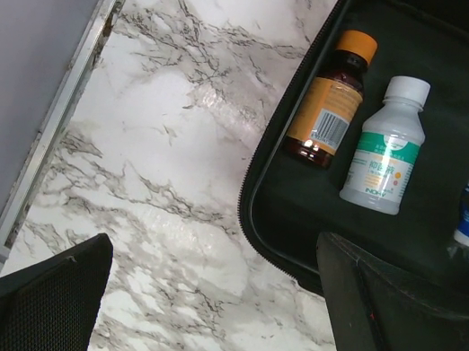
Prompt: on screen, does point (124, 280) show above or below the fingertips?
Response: below

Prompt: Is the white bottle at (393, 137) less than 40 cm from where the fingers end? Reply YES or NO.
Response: YES

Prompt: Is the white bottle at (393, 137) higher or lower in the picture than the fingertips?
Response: higher

